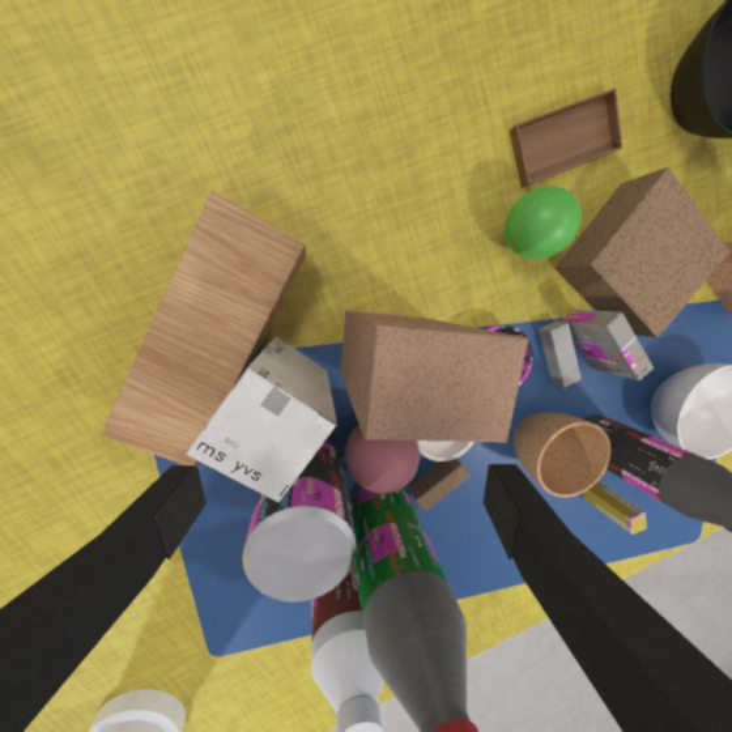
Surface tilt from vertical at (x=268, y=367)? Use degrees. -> 0
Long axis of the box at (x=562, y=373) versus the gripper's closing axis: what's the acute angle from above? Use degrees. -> 68
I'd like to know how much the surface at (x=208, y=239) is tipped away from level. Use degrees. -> 0
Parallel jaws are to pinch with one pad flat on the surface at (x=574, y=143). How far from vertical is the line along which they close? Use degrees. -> 0
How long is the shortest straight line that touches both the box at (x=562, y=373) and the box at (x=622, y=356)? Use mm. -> 5
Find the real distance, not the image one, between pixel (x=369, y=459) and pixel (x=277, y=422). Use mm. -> 110
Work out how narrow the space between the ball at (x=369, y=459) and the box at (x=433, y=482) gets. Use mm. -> 38
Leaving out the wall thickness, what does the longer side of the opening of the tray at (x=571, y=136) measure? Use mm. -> 93
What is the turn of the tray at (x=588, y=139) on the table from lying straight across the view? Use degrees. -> 21
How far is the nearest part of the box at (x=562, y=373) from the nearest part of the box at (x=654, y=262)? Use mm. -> 35
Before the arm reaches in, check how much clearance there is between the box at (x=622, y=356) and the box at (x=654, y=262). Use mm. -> 14
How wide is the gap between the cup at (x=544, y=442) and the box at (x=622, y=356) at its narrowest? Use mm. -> 55
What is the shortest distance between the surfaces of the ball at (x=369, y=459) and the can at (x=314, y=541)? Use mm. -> 6
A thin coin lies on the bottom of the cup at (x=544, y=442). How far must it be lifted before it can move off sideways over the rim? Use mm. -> 49
